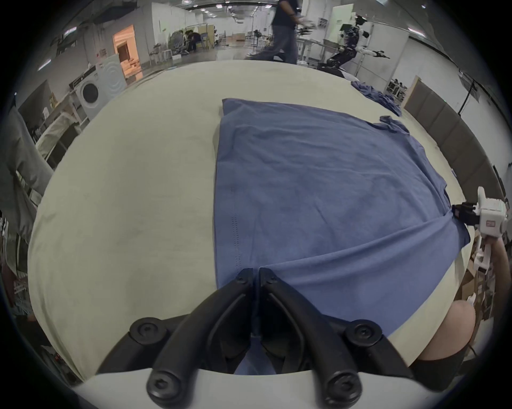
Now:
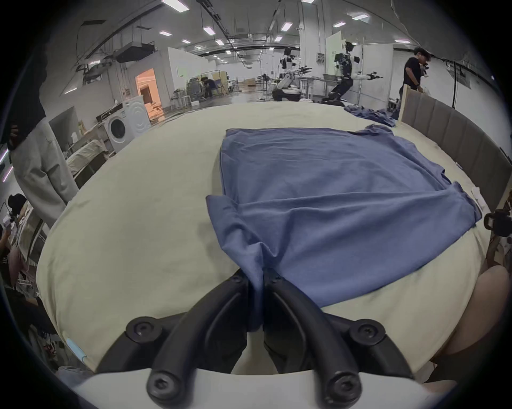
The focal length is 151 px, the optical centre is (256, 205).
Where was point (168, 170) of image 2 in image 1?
[142, 170]
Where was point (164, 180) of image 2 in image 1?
[139, 190]
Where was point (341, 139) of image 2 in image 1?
[363, 135]
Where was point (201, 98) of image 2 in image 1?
[183, 52]
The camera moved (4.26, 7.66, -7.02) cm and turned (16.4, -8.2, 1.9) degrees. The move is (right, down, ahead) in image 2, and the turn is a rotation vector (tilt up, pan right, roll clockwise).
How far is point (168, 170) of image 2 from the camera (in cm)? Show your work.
Same point in image 1: (142, 170)
Lens distortion: too large to triangulate
Depth ≈ 26.0 cm
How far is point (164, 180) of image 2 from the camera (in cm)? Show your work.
Same point in image 1: (139, 190)
Lens distortion: too large to triangulate
Depth ≈ 23.6 cm
